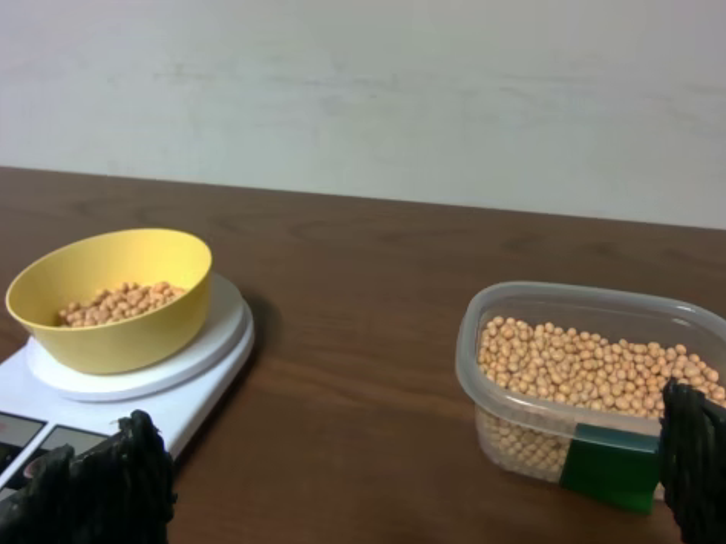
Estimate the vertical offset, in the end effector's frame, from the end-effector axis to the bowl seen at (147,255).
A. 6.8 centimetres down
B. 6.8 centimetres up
A
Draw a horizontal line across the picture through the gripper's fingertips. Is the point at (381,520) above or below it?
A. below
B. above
A
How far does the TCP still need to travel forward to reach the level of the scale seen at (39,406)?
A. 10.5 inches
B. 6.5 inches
B
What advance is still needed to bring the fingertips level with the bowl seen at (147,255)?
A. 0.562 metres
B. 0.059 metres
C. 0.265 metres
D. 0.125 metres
C
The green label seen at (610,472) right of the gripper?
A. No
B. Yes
B
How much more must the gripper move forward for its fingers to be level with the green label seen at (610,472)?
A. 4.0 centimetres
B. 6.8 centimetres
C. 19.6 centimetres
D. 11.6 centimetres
D
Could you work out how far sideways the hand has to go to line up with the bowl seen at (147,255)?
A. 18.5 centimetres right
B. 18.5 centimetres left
B
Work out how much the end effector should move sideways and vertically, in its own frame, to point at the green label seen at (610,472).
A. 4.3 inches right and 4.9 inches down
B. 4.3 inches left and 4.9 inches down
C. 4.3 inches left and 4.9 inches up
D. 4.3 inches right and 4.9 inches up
A
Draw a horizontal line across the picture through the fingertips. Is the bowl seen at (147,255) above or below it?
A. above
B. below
A
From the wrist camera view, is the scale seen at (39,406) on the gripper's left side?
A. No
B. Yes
B
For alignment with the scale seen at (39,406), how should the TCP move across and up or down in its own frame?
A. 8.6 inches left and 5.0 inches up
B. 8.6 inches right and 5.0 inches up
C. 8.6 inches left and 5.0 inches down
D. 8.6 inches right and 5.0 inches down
C
